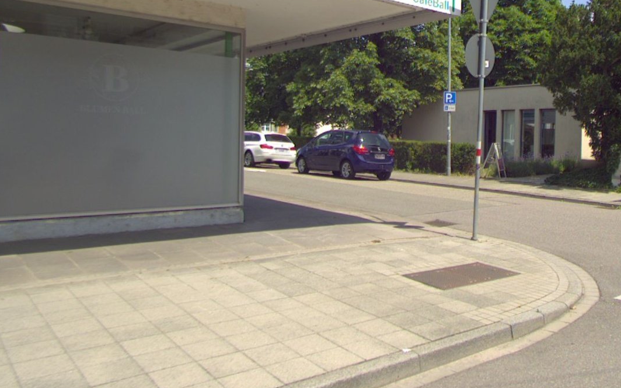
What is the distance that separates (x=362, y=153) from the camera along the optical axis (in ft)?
59.7

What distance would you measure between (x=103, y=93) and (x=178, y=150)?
3.81 feet

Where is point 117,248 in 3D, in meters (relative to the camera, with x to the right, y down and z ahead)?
(-2.07, 0.56, 6.83)

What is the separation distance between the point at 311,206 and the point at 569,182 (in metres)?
8.94

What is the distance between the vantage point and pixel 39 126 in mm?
7283

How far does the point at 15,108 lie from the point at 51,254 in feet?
5.88

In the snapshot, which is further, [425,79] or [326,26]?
[425,79]

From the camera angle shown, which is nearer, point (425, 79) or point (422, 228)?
point (422, 228)

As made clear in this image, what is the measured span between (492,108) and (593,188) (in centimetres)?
1029

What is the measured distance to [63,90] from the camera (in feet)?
24.2

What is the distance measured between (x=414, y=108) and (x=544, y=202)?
16686mm

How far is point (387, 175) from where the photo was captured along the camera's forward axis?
62.9 feet

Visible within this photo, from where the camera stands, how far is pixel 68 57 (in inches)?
289

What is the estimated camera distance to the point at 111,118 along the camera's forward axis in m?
7.70

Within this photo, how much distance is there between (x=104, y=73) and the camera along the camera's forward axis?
24.8ft

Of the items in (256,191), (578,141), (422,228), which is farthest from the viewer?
(578,141)

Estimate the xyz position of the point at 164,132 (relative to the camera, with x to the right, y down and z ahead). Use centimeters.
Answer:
(-190, -80, 803)

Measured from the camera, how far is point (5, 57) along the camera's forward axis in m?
7.01

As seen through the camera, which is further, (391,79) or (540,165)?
(391,79)

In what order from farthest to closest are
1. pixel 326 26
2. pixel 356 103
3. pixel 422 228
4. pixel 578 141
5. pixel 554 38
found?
1. pixel 356 103
2. pixel 578 141
3. pixel 554 38
4. pixel 326 26
5. pixel 422 228

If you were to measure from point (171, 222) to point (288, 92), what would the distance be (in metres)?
25.7

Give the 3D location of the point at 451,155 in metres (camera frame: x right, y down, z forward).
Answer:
(5.07, -1.32, 20.30)

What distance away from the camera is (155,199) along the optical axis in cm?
808
